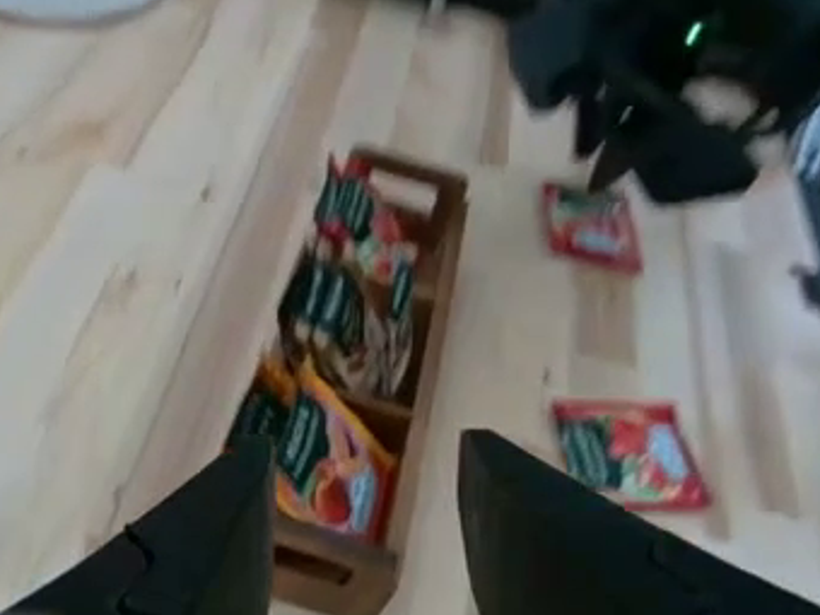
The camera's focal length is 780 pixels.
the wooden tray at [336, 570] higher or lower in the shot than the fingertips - lower
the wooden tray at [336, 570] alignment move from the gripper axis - 0.3 centimeters right, 14.4 centimeters down
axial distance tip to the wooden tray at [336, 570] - 17.1 centimeters
